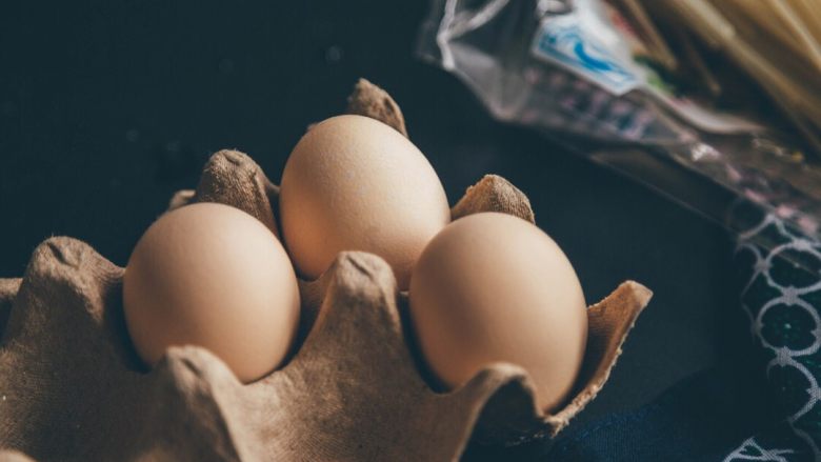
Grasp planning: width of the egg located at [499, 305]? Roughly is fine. 4 cm
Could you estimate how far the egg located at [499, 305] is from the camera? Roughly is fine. 29 cm
